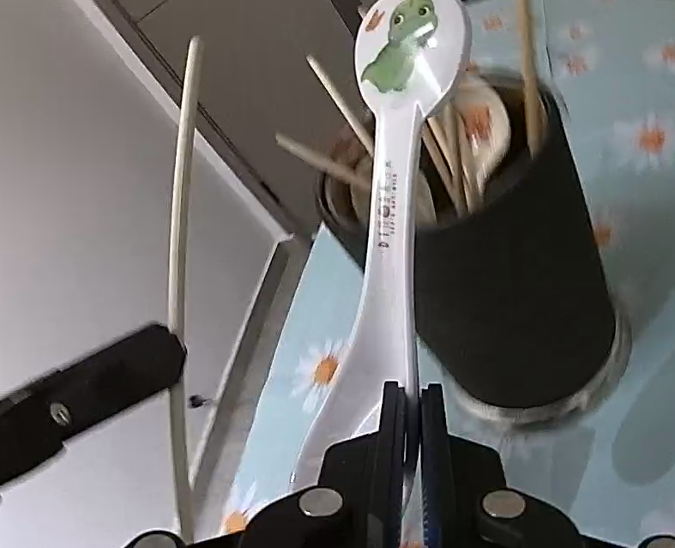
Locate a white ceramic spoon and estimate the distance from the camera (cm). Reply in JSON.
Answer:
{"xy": [406, 117], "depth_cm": 12.4}

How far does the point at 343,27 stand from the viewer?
4.241 ft

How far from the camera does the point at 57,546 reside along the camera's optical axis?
1137mm

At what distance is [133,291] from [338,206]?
143.5 cm

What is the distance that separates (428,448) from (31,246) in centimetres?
142.7

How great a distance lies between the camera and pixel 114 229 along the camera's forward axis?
1475mm

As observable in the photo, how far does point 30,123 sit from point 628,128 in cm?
144.2

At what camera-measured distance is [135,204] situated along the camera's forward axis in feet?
5.063

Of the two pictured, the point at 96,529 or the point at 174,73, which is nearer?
the point at 96,529

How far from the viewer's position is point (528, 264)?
18.9cm

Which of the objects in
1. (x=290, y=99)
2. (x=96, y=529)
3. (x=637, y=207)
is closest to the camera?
(x=637, y=207)

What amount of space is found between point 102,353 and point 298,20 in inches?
53.61

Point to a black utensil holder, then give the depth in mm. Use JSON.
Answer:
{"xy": [517, 297], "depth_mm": 199}

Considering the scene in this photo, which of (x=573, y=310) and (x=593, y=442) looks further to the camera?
(x=593, y=442)

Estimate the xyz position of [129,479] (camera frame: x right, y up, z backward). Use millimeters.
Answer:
(-628, -595, -1383)

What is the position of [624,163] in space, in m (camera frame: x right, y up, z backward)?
(0.214, 0.085, -0.349)

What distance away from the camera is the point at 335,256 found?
463mm

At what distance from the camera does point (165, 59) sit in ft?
4.949

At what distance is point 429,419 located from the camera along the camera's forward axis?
0.107 meters
